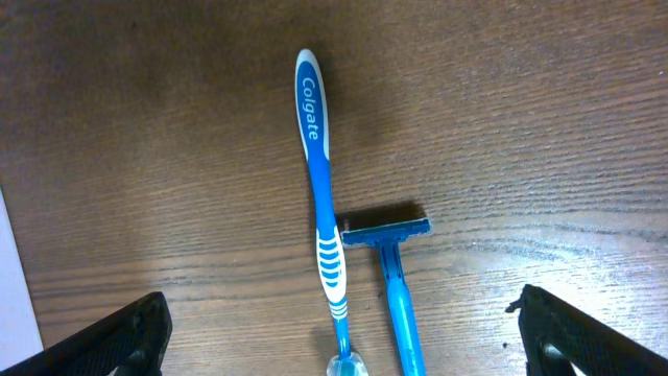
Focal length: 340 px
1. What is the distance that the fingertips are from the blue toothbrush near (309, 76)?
approx. 96 mm
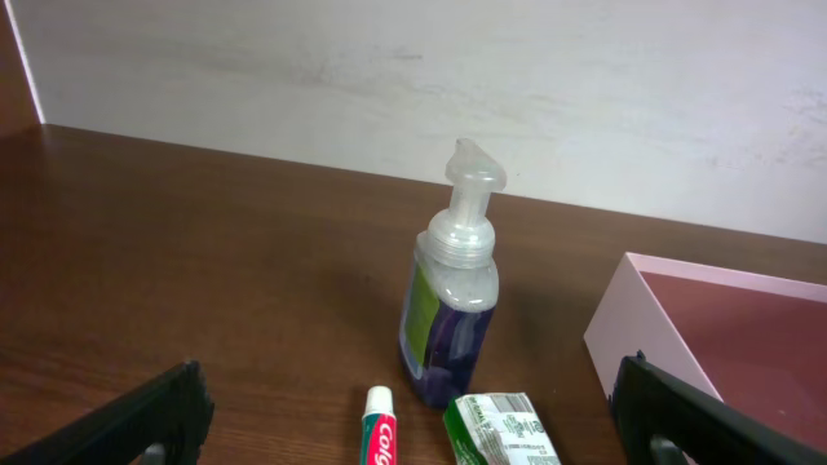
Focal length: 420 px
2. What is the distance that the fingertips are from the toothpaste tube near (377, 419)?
approx. 174 mm
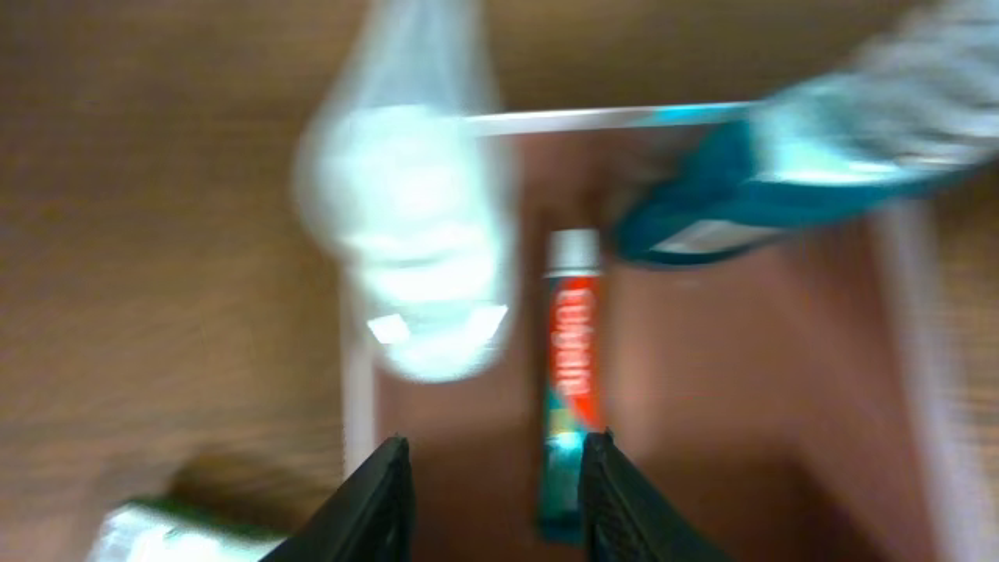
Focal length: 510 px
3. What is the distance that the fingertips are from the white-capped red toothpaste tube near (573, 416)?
approx. 155 mm
